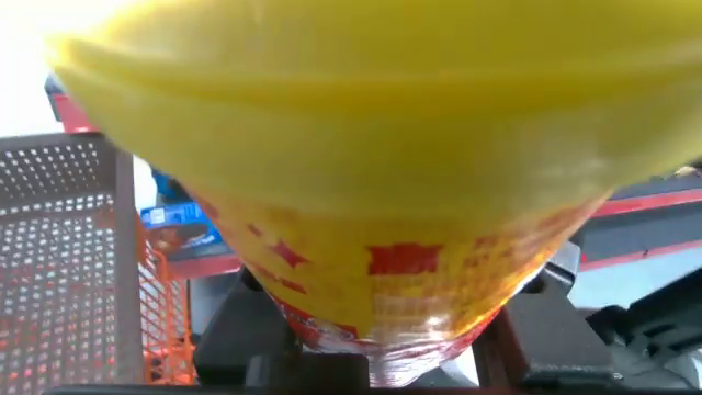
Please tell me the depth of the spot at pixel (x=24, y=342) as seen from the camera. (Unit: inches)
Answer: Roughly 12.9 in.
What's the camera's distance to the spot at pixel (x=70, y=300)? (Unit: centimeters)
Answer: Roughly 35.7 cm.
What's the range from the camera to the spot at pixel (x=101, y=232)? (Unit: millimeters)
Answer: Roughly 400 mm.
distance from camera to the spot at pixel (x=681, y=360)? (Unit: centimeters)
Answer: Roughly 32.2 cm.
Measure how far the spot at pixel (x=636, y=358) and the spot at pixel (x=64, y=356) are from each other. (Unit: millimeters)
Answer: Roughly 541 mm.
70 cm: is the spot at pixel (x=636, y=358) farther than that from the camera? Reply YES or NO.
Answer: NO.
